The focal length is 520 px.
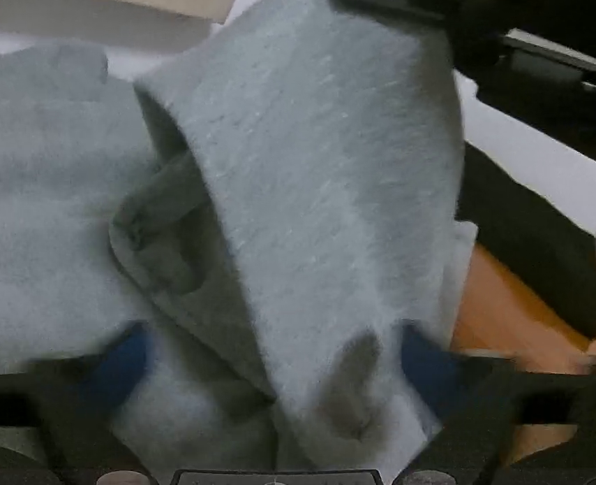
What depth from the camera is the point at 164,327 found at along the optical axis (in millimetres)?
207

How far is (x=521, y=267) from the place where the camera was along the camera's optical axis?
502 mm

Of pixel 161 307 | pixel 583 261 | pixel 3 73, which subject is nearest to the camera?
pixel 161 307

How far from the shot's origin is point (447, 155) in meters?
0.17

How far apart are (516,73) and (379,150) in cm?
7.5

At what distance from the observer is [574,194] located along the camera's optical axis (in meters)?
0.73

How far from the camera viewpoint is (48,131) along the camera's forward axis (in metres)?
0.25

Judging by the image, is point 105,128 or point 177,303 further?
point 105,128

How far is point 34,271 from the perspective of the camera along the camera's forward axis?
193 millimetres

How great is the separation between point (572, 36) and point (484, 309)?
0.30 metres

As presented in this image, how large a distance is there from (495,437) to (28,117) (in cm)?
26.5

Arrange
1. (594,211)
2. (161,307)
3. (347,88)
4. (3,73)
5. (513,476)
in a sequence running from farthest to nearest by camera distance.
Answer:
(594,211) > (3,73) > (161,307) > (347,88) > (513,476)

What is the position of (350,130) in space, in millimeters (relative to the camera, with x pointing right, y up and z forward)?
(17, 35, 162)

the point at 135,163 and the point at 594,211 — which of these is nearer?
the point at 135,163

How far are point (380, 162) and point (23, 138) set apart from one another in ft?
0.60

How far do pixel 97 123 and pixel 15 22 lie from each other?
107 millimetres

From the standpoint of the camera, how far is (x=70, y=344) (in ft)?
0.58

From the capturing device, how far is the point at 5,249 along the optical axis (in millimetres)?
192

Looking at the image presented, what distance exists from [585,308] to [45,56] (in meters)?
0.51

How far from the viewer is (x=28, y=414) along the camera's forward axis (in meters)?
0.08

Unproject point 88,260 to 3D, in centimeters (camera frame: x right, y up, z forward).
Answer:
(-9.0, -0.9, 21.5)

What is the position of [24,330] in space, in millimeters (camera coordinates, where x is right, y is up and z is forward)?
(-97, -33, 169)

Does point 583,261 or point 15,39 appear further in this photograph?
point 583,261
